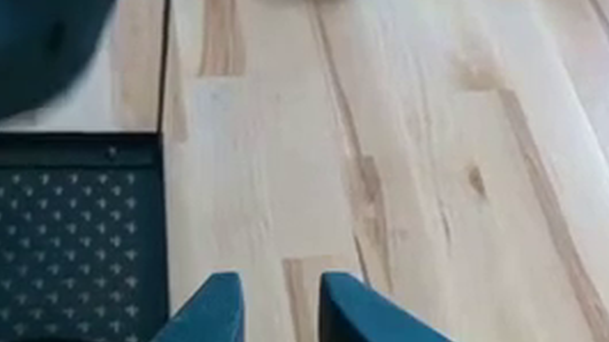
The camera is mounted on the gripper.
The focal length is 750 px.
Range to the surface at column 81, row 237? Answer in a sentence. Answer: I'd estimate 39.4 cm.
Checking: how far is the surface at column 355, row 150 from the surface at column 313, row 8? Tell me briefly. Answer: About 11.8 cm, straight-line.
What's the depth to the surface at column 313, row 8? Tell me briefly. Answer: 52.0 cm from the camera.
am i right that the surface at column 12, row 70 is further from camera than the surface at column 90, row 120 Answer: no
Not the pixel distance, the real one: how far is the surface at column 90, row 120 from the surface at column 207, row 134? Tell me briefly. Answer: approx 7.0 cm
